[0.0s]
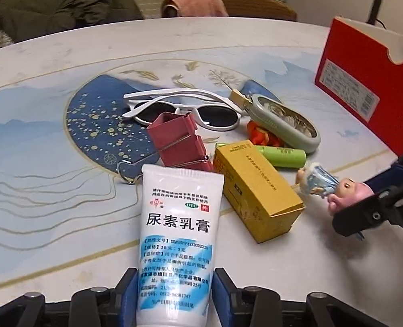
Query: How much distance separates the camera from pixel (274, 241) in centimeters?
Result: 20.8 cm.
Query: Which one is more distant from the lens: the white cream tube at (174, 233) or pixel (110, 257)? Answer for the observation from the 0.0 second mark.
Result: Pixel (110, 257).
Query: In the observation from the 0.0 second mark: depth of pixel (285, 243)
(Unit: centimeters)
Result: 20.8 cm.
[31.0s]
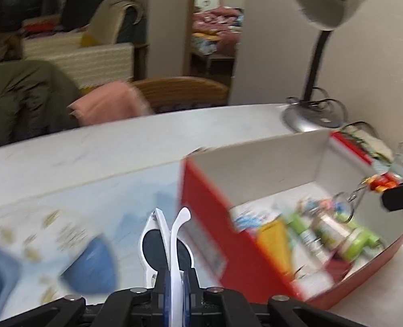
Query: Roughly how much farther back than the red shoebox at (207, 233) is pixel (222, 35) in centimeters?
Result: 315.7 cm.
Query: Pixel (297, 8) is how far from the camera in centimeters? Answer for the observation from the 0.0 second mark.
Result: 120.0 cm.
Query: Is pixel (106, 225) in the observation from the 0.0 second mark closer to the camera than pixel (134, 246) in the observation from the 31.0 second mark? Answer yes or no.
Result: Yes.
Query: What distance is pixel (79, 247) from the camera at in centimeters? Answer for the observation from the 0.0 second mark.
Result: 18.4 cm.
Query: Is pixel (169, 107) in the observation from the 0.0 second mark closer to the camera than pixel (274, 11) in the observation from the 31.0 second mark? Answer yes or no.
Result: Yes.
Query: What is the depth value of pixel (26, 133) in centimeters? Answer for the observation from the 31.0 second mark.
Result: 106.5 cm.
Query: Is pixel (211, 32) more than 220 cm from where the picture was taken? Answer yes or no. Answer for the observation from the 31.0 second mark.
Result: Yes.
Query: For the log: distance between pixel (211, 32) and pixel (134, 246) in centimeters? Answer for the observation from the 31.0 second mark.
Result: 372.1 cm.
